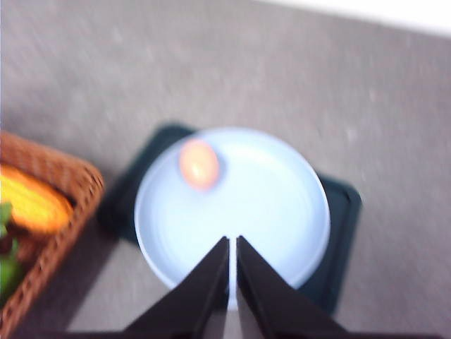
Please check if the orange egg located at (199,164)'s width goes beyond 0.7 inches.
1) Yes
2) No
1

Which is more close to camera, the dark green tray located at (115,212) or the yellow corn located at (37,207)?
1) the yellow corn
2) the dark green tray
1

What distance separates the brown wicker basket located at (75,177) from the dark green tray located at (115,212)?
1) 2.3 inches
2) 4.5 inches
1

